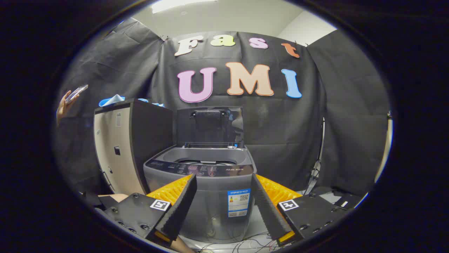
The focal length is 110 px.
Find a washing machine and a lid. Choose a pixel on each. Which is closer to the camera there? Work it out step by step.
Washing machine: at (209, 154), depth: about 49.9 cm
Lid: at (209, 125), depth: about 56.2 cm
Comparison: 49.9 < 56.2
Closer: washing machine
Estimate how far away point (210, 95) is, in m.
0.730
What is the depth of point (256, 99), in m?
0.731
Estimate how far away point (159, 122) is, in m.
0.441
